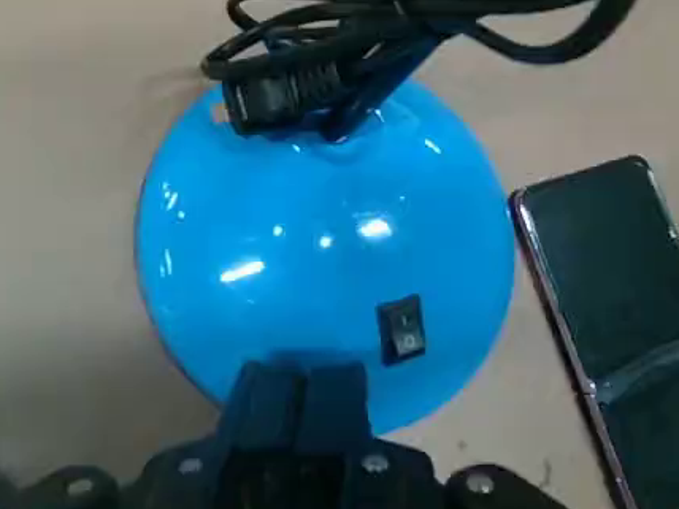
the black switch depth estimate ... 189mm
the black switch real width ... 13mm
